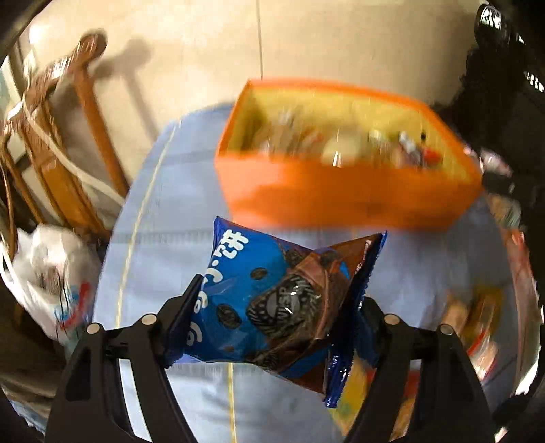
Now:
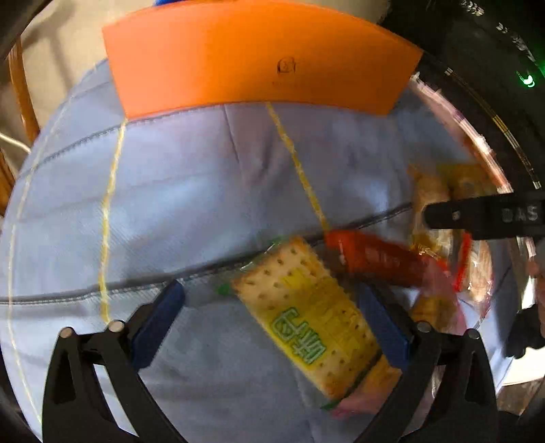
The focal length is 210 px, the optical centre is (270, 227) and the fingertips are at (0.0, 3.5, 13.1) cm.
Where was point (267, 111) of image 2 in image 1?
[350, 230]
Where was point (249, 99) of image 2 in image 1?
[335, 223]
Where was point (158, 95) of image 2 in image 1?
[267, 215]
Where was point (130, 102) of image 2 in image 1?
[238, 216]
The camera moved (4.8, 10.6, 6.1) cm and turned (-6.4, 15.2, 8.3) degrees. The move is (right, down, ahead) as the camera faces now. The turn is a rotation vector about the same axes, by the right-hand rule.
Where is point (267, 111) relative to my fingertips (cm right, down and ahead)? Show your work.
In image 1: (350, 230)
Lens distortion: too large to triangulate
Depth by eye ≈ 20.3 cm
Right of the camera ≈ -0.3 cm
Down from the camera ≈ -12.6 cm
From the fingertips = (right, down, depth) − fingertips = (-0.3, -12.6, 20.3) − (0.0, 3.5, 13.1) = (-0.3, -16.1, 7.2) cm
Between the fingers? no
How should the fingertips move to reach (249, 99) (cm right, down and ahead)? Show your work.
In image 1: (335, 223)
Lens distortion: too large to triangulate
Depth by eye ≈ 20.1 cm
Right of the camera ≈ -2.3 cm
Down from the camera ≈ -14.2 cm
From the fingertips = (right, down, depth) − fingertips = (-2.3, -14.2, 20.1) − (0.0, 3.5, 13.1) = (-2.3, -17.7, 7.0) cm
Between the fingers? no
